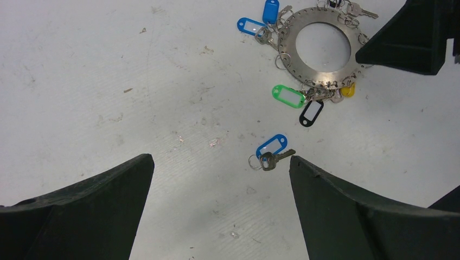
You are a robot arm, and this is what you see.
**Trimming a strip off just one side edge, which side, left or right, would you crop to cut out the yellow tag at (347, 91) but keep the silver key at (272, 158)?**
Right

**If the image were flipped only top to bottom, which side of the silver key at (272, 158) would the yellow tag at (347, 91) be on, left or right?**
Right

**Seen from the camera, would moving leftward make the gripper's sideways miss of the green tag at (285, 94) worse?**
Yes

